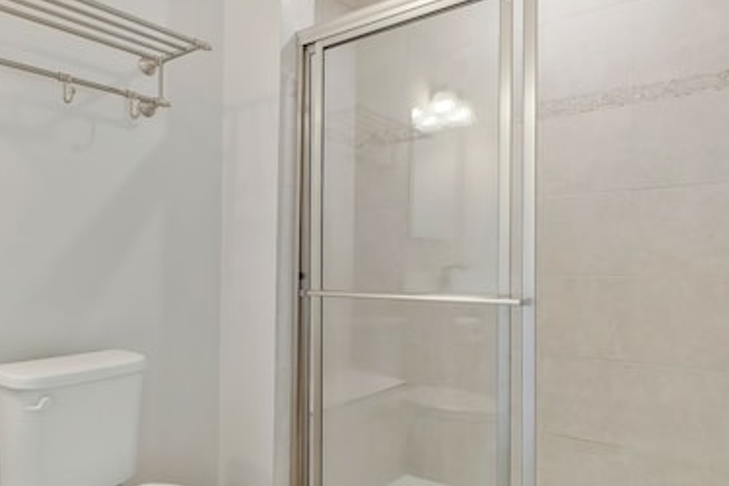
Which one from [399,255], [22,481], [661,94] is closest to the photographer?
[22,481]

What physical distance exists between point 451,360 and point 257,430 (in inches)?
29.0

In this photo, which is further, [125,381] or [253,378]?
[253,378]

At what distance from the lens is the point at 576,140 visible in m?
2.34

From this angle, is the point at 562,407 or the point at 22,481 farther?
the point at 562,407

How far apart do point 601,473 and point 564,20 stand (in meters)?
1.76

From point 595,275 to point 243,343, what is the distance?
4.47ft

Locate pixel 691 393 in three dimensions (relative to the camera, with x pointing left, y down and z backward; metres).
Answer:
(-1.13, 0.53, -2.09)

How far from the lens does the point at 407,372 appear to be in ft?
6.36

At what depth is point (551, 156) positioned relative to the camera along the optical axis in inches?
94.1

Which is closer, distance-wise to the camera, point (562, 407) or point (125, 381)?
point (125, 381)

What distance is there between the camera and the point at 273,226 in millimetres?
1967

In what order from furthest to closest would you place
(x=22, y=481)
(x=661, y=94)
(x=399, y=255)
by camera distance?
(x=661, y=94) → (x=399, y=255) → (x=22, y=481)

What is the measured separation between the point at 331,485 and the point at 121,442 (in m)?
0.79

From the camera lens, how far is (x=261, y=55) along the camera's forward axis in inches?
80.0

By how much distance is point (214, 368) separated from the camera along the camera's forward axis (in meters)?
2.05

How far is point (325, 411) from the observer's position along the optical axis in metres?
1.98

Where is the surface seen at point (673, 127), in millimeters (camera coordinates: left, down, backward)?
(-1075, -398, -2154)

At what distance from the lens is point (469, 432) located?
1744 mm

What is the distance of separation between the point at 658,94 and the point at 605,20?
36 centimetres

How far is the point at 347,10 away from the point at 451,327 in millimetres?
1774

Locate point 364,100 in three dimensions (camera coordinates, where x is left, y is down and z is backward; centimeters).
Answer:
(1, -47, -196)

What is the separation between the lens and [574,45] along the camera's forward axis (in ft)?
7.72
